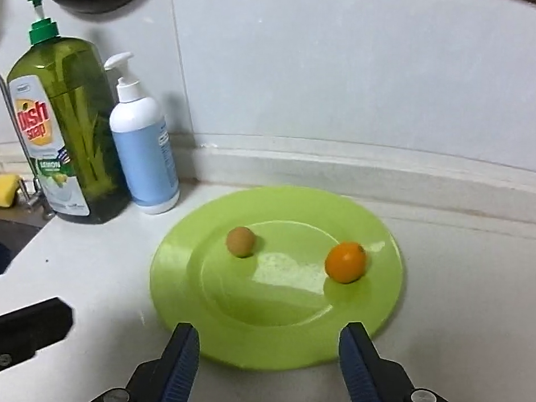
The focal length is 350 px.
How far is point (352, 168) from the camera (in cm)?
38.2
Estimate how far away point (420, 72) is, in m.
0.30
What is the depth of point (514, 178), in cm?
33.2
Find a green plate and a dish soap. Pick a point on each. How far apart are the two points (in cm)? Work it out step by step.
Green plate: at (271, 308), depth ≈ 28.3 cm
Dish soap: at (62, 97), depth ≈ 29.5 cm
Gap across the image ≈ 29.2 cm
Depth gap = 29.5 − 28.3 = 1.2 cm
Distance = √(gap across the image² + depth gap²) = √(29.2² + 1.2²) = 29.2 cm
